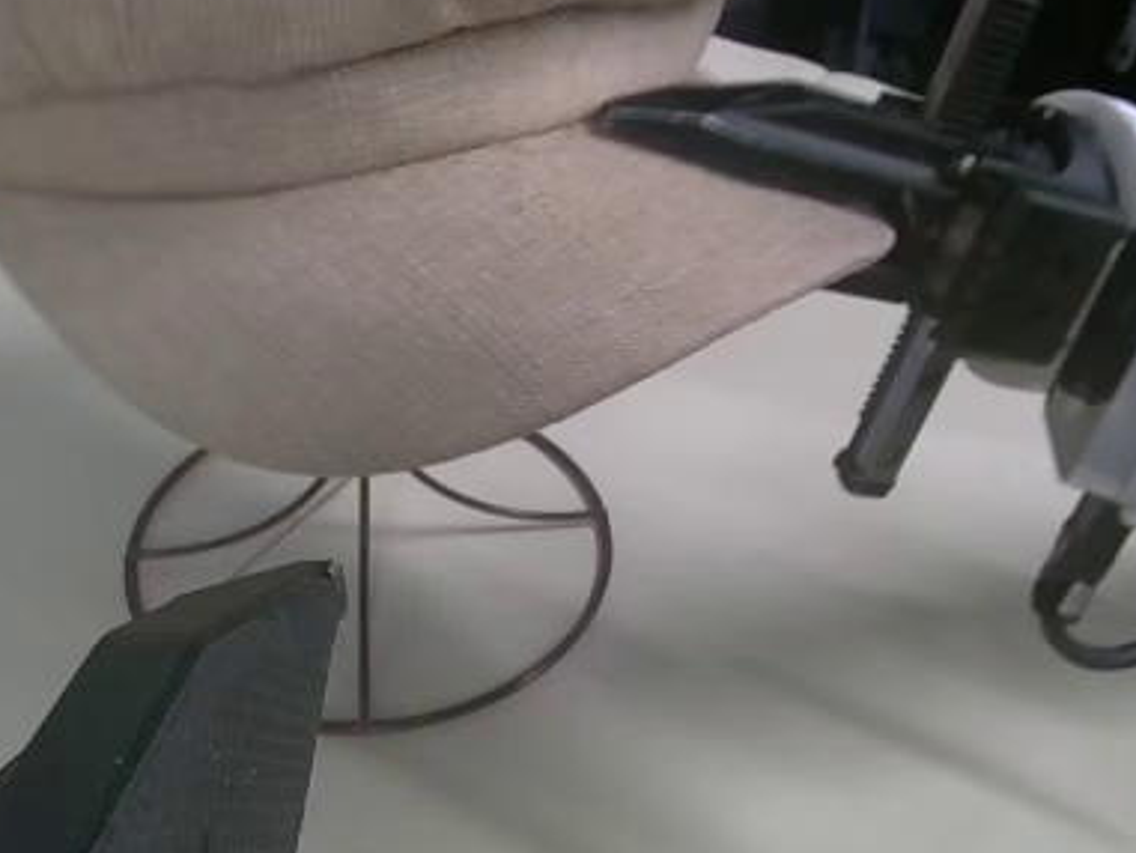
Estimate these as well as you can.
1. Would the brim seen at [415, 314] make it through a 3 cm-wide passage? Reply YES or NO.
NO
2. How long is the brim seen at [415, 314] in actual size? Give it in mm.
143 mm
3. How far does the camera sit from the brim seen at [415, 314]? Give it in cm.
18.7 cm
